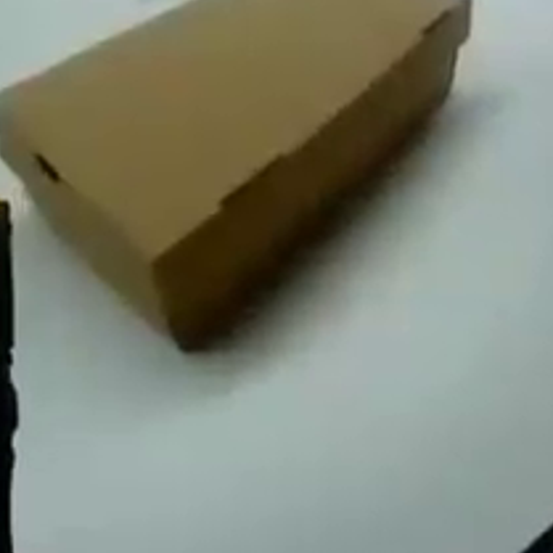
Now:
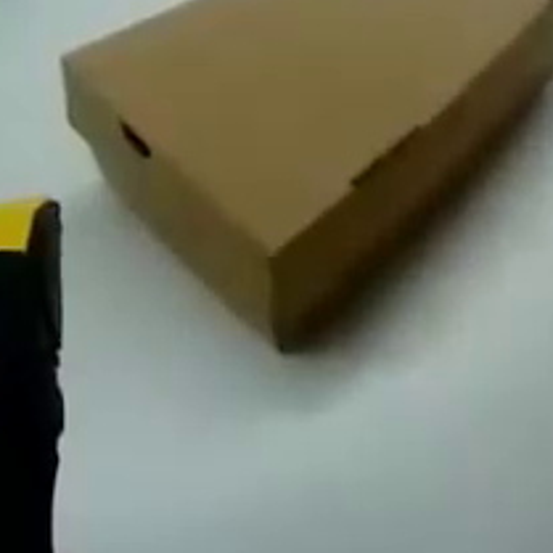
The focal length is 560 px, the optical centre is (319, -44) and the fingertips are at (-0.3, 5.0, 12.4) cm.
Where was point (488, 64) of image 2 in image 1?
[354, 99]
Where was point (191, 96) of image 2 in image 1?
[99, 131]
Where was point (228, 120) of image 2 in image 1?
[125, 150]
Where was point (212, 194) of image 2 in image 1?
[108, 212]
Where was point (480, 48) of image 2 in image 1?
[351, 83]
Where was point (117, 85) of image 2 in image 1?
[34, 122]
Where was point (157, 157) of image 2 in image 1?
[64, 183]
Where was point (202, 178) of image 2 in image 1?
[100, 199]
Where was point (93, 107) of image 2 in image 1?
[14, 140]
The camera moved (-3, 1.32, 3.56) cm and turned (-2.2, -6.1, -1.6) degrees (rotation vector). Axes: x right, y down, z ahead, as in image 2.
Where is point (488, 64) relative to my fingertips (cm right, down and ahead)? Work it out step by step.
In image 1: (354, 99)
Lens distortion: too large to triangulate
Depth ≈ 24.9 cm
Right of the camera ≈ 7.8 cm
Down from the camera ≈ 5.1 cm
Offset = (right, down, depth) - fingertips = (7.8, 5.1, 24.9) - (-0.3, 5.0, 12.4) = (8.1, 0.1, 12.5) cm
Is that point where the fingertips would close? no
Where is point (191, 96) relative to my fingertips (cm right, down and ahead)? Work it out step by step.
In image 1: (99, 131)
Lens distortion: too large to triangulate
Depth ≈ 22.8 cm
Right of the camera ≈ -5.4 cm
Down from the camera ≈ 5.9 cm
Offset = (right, down, depth) - fingertips = (-5.4, 5.9, 22.8) - (-0.3, 5.0, 12.4) = (-5.1, 0.9, 10.4) cm
Is that point where the fingertips would close? no
